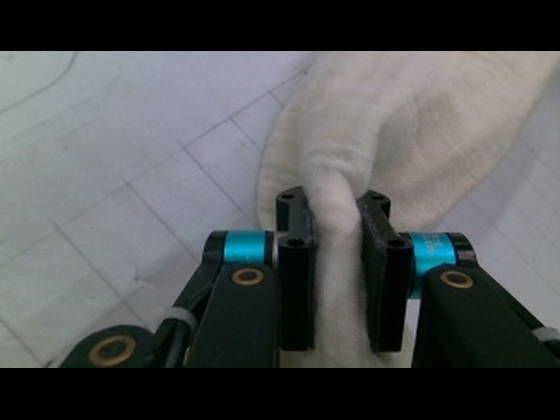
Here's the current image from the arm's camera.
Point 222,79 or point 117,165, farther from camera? point 222,79
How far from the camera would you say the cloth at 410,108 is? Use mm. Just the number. 129
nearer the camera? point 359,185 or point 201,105 point 359,185
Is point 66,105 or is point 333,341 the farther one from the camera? point 66,105
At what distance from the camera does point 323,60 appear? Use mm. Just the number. 133
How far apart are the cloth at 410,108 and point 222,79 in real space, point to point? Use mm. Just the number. 66
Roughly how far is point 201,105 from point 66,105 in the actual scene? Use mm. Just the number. 37
